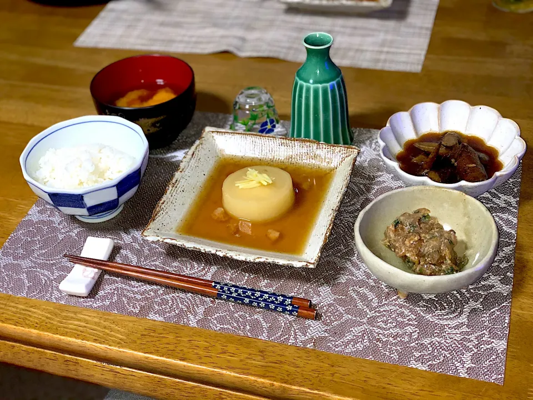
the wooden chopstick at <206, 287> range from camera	74.0 centimetres
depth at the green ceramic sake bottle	84.9 centimetres
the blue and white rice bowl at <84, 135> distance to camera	86.8 centimetres
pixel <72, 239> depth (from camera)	81.5 centimetres
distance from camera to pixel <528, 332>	70.3 centimetres
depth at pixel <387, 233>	74.8 centimetres
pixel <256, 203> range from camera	78.2 centimetres
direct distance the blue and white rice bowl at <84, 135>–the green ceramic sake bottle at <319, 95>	24.1 centimetres
